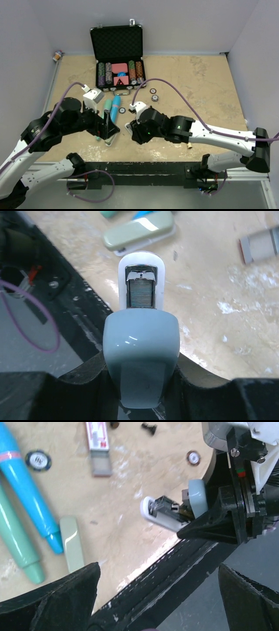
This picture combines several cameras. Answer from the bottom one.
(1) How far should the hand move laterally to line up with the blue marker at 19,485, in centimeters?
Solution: 22.9 cm to the left.
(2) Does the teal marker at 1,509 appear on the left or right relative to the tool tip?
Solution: Left.
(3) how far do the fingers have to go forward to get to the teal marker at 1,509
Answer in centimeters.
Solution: Approximately 15.2 cm.
